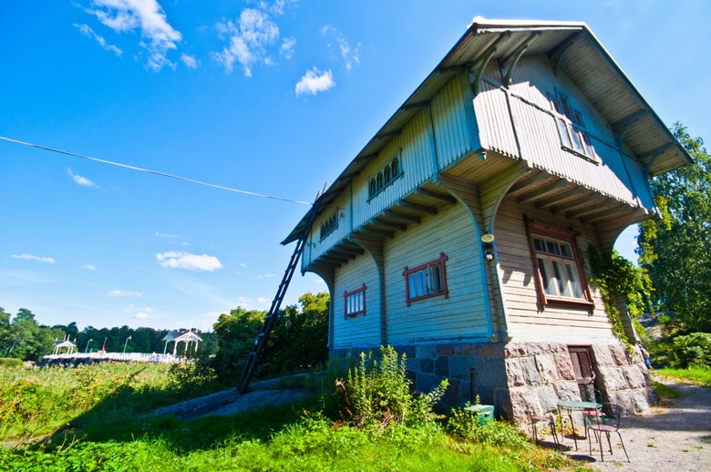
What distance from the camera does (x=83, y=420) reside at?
10266mm

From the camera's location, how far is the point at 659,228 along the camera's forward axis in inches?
467

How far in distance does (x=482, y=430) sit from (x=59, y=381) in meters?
19.3

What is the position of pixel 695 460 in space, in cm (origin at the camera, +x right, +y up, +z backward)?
(559, -370, -514)

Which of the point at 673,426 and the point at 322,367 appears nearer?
the point at 673,426

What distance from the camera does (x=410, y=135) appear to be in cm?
977

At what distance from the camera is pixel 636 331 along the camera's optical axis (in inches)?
418

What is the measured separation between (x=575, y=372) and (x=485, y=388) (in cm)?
309

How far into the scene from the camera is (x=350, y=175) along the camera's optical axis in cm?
1299

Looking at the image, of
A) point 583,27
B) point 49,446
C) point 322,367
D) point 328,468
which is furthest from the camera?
point 322,367

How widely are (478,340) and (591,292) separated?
499 cm

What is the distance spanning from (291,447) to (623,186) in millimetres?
12011

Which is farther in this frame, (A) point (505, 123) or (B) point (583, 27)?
(B) point (583, 27)

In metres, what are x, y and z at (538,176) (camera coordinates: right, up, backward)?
(4.63, 1.51, -7.93)

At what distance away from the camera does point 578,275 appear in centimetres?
967

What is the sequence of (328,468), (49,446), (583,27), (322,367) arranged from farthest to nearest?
(322,367) > (583,27) > (49,446) > (328,468)

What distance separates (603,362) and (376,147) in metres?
9.49

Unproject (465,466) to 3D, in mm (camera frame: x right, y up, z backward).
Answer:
(1608, -3370, -4578)

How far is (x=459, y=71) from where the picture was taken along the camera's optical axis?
320 inches

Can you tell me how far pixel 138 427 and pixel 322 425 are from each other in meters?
4.97

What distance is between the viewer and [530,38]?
8.22 meters

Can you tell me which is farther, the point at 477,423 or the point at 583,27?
the point at 583,27

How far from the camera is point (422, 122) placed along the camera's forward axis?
9.33m
